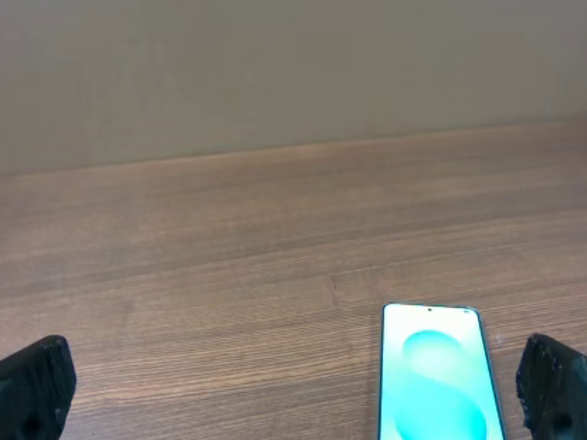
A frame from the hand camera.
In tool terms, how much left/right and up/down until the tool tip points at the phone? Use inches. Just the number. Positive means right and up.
(3.2, -6.2)
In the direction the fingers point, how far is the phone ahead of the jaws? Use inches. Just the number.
4.5
